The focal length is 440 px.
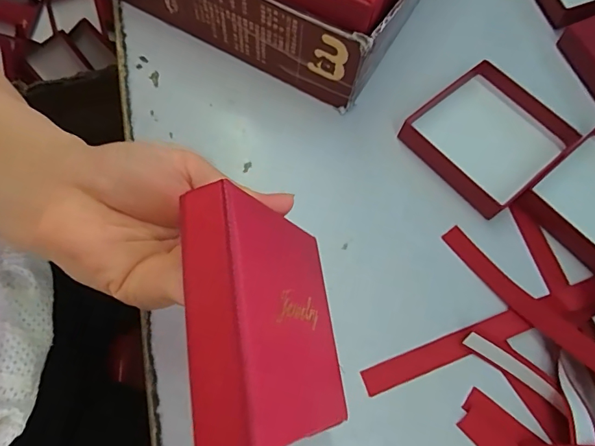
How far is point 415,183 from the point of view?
0.322 metres

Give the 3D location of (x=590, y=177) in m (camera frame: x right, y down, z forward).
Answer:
(0.224, -0.035, 0.347)

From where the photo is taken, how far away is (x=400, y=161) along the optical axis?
328mm

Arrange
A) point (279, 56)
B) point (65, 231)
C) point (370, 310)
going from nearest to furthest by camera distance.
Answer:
point (65, 231) < point (370, 310) < point (279, 56)

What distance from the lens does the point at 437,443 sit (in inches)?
10.24

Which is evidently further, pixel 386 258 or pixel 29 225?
pixel 386 258

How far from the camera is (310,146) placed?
13.14 inches

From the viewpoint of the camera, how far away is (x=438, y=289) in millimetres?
295

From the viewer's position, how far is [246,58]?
0.347 meters

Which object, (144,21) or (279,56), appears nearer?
(279,56)

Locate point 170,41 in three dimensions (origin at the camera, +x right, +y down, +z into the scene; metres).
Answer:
(-0.106, -0.152, 0.363)

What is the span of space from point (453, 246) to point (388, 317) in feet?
0.227

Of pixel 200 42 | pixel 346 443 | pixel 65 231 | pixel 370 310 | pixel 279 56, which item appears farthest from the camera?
pixel 200 42

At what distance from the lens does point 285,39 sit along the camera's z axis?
306 millimetres

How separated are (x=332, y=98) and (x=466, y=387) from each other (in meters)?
0.218

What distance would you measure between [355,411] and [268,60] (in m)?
0.253

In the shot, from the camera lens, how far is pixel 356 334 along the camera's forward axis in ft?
0.921

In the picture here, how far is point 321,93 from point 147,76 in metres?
0.138

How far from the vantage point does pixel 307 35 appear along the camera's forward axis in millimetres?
292

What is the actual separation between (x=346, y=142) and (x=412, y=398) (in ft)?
0.598

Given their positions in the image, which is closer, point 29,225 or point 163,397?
point 29,225

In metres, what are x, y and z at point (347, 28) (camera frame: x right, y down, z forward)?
(0.031, -0.121, 0.274)

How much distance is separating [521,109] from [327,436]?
0.271 meters
